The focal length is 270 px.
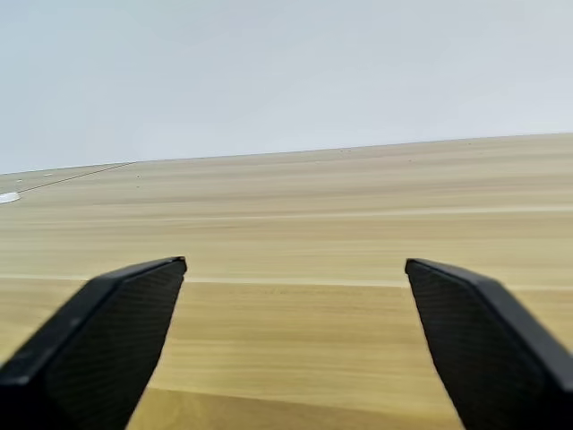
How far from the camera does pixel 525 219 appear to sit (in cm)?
23.0

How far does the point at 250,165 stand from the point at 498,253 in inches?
16.22

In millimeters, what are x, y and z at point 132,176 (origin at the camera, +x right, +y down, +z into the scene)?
(-312, -111, 535)

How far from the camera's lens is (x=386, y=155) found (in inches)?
18.61

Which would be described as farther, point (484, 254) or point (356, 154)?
point (356, 154)

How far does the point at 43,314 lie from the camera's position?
18.1 centimetres

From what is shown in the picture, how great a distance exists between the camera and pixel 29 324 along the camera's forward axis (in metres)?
0.17

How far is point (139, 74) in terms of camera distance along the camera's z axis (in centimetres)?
55.2

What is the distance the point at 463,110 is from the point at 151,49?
1.968ft

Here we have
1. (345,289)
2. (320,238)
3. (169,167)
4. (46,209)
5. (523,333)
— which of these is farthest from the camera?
(169,167)

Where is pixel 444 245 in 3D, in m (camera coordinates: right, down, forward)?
(0.117, 0.010, 0.208)

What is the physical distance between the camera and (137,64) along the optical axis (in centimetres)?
54.3

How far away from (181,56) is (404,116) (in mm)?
443

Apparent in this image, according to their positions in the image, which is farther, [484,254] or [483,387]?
[484,254]

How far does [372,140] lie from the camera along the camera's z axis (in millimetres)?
541

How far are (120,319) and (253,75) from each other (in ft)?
1.84

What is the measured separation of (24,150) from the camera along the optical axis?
0.66 m

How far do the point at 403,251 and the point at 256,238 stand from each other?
4.85 inches

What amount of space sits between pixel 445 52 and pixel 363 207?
1.231 ft

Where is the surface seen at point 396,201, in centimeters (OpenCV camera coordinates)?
(11.3, -3.4, 29.1)

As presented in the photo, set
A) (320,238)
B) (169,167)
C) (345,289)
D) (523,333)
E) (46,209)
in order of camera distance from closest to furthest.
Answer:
(523,333)
(345,289)
(320,238)
(46,209)
(169,167)

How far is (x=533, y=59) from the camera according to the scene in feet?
1.45

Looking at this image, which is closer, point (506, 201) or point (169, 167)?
point (506, 201)
